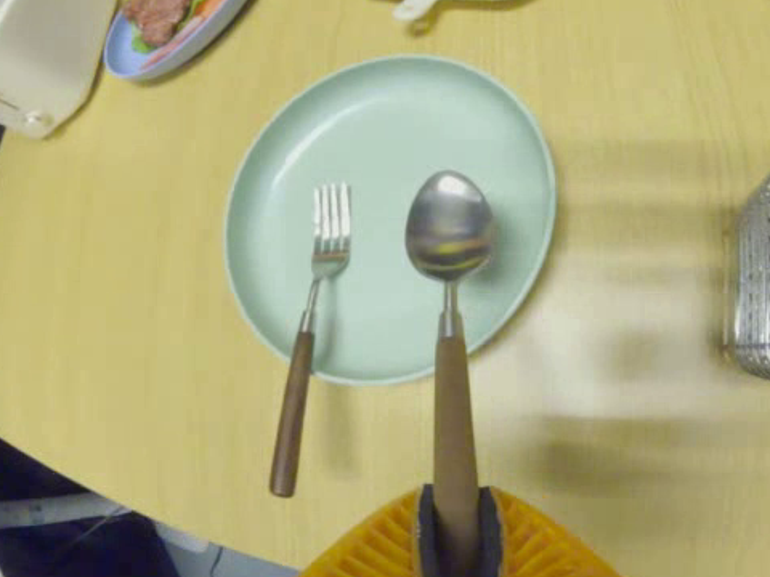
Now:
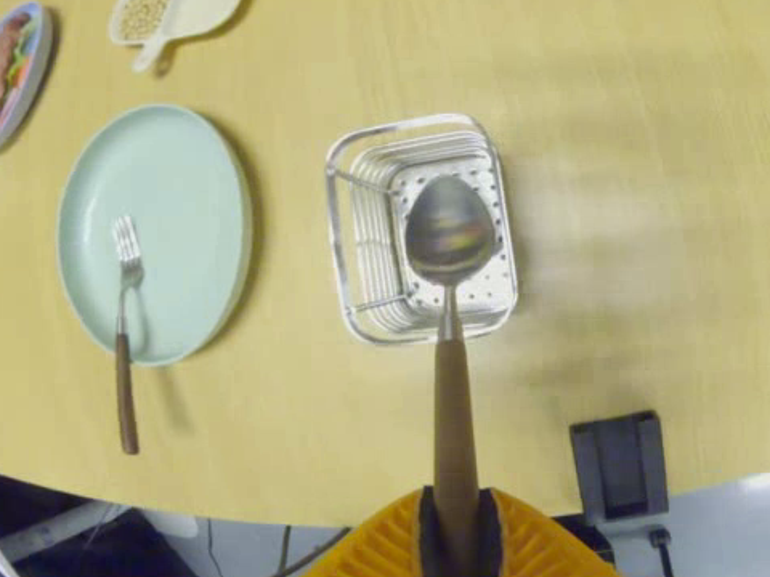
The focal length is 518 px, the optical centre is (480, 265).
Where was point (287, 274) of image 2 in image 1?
[577, 299]
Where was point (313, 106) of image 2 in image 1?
[638, 110]
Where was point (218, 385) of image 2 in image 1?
[412, 423]
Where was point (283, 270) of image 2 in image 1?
[572, 292]
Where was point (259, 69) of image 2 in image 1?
[555, 53]
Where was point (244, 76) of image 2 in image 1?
[536, 56]
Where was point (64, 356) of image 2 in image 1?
[179, 342]
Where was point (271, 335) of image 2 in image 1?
[532, 372]
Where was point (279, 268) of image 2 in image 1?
[568, 289]
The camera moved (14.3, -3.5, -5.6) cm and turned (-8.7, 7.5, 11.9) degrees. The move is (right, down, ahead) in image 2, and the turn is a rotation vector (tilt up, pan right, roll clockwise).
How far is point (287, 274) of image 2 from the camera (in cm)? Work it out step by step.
Same point in image 1: (577, 299)
Lens distortion: too large to triangulate
Depth by eye: about 33.0 cm
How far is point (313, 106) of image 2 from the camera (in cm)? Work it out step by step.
Same point in image 1: (638, 110)
Lens distortion: too large to triangulate
Depth by eye: about 32.6 cm
